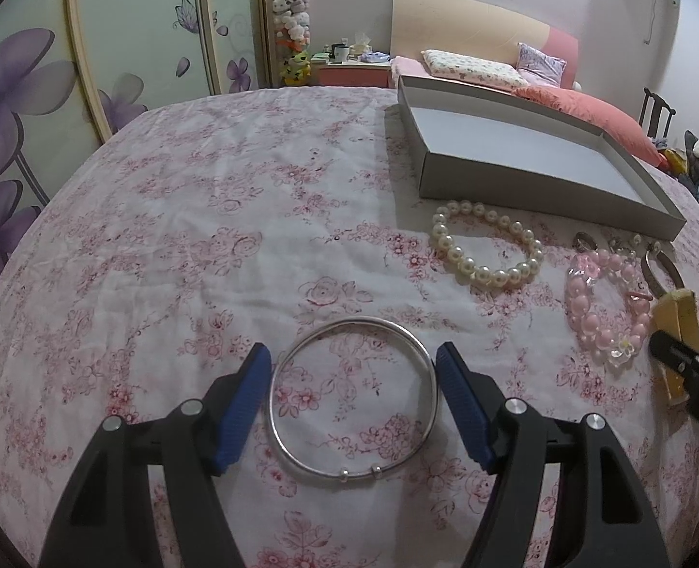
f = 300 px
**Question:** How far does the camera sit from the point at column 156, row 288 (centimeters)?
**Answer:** 14.5 cm

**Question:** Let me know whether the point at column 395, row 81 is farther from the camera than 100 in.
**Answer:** no

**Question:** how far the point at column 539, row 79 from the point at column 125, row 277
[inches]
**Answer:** 92.5 in

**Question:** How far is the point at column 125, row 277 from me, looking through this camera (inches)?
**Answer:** 5.9 in

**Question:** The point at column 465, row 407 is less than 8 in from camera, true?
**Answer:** yes

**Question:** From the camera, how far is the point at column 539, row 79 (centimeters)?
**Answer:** 136.8 cm

